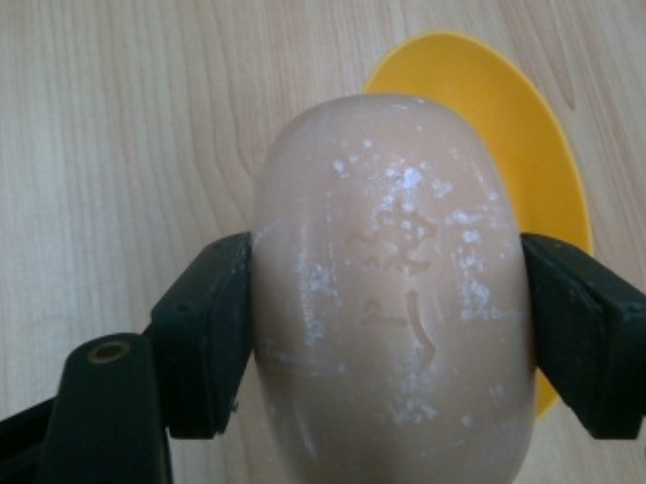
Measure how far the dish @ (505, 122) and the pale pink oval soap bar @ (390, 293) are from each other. 10.3 cm.
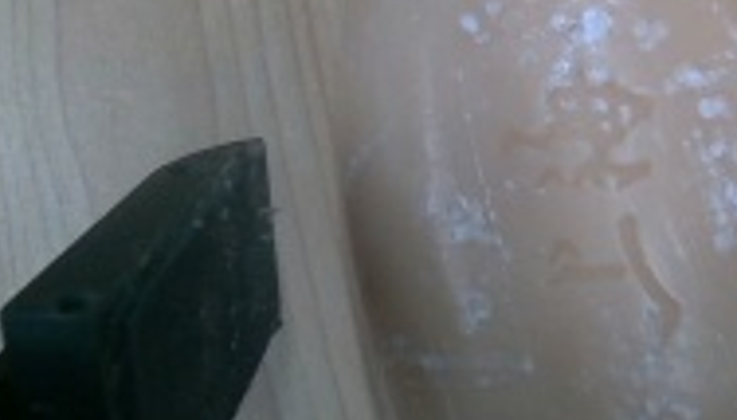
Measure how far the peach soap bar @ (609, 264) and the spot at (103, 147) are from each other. 7.9 cm.
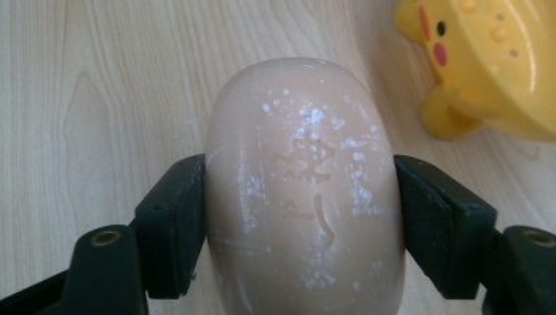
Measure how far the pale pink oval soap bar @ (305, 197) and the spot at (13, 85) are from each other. 17.3 cm.
